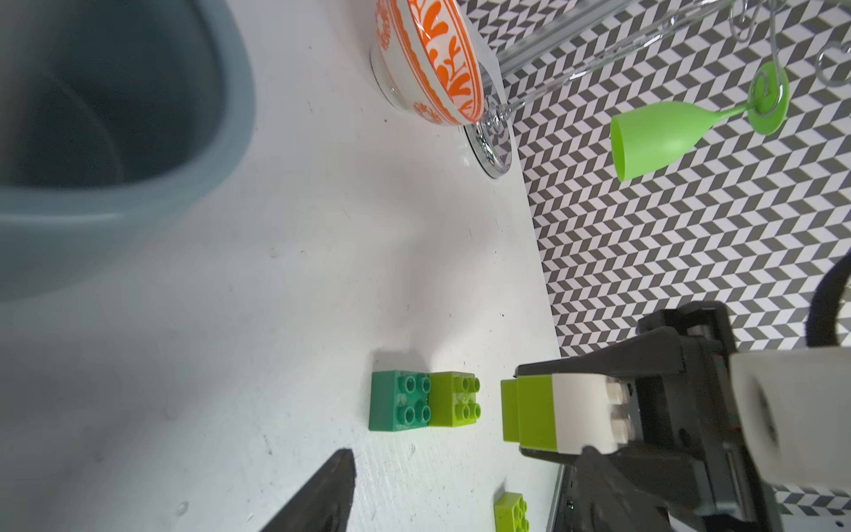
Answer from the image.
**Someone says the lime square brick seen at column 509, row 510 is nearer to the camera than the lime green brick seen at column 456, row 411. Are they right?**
no

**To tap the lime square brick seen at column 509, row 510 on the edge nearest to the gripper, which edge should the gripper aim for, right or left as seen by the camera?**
left

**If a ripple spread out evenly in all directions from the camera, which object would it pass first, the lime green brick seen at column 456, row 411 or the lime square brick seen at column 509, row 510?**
the lime green brick

